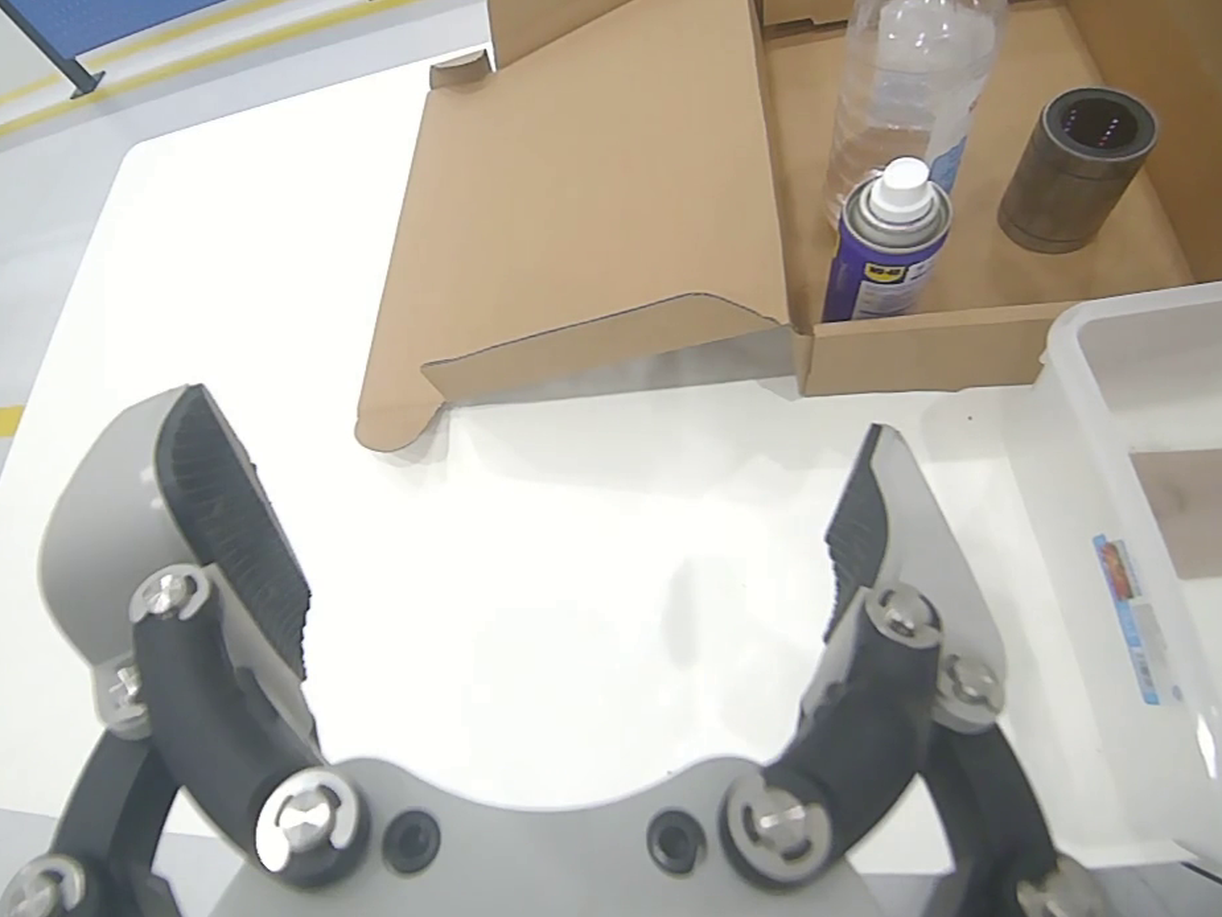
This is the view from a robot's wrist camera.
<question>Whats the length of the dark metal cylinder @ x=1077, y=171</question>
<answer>Approximately 8.4 centimetres</answer>
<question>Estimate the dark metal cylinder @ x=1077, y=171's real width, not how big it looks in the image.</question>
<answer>Approximately 5.2 centimetres</answer>
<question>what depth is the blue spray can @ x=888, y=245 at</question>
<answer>Approximately 26.5 centimetres</answer>
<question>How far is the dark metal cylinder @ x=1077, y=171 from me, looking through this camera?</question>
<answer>Approximately 28.7 centimetres</answer>
